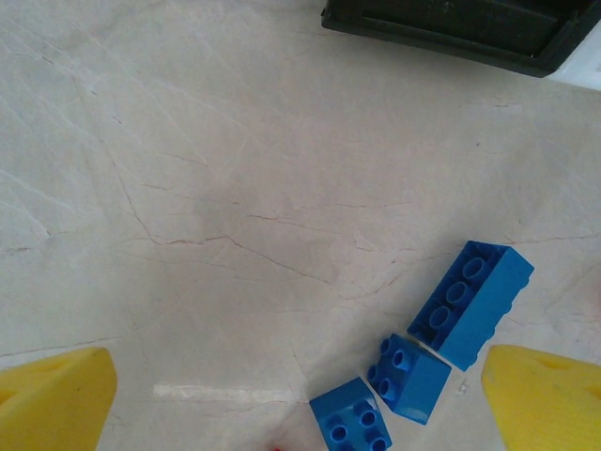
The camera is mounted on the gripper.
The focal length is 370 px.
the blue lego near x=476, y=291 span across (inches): 1.4
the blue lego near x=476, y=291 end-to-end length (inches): 2.5
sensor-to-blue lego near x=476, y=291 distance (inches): 7.1
